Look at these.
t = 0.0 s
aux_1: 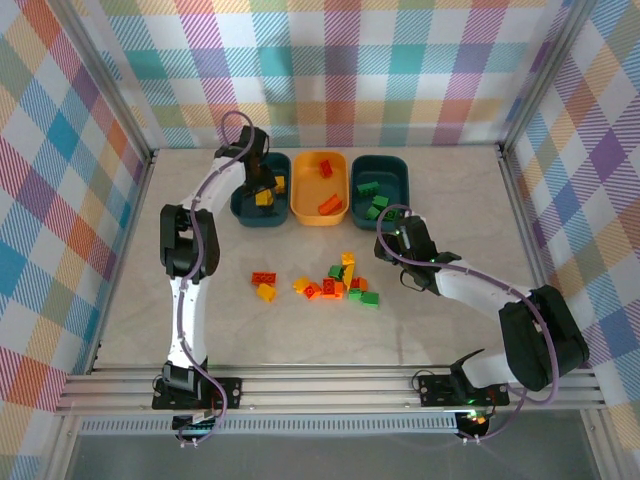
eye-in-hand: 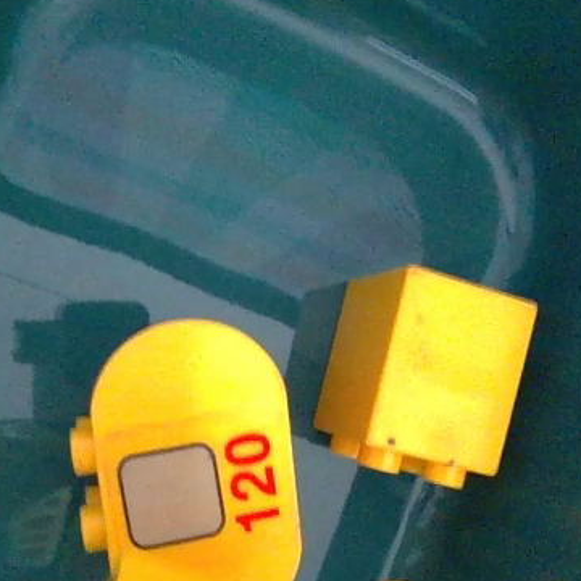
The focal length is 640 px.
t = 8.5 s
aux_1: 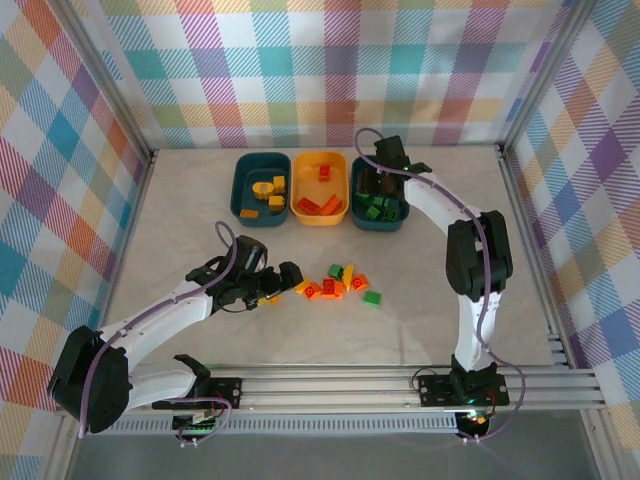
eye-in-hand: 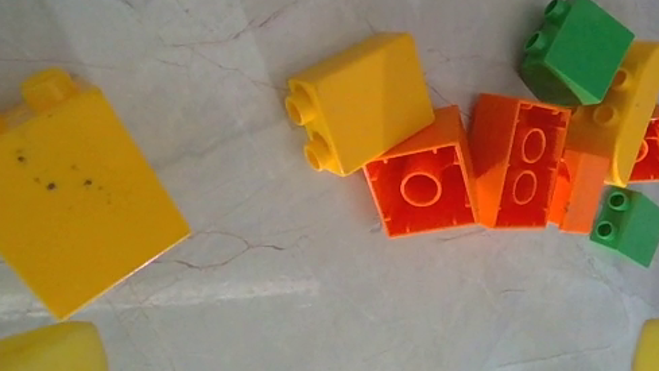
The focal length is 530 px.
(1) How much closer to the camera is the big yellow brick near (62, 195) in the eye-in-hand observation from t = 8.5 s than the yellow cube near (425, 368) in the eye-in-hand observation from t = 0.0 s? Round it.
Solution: 1 inch
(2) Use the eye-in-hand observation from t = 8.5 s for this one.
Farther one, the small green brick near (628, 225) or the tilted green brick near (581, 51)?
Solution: the small green brick
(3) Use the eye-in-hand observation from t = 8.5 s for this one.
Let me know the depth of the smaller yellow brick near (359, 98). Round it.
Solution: approx. 6 inches
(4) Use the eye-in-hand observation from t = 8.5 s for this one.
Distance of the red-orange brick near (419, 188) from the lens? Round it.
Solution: approx. 7 inches
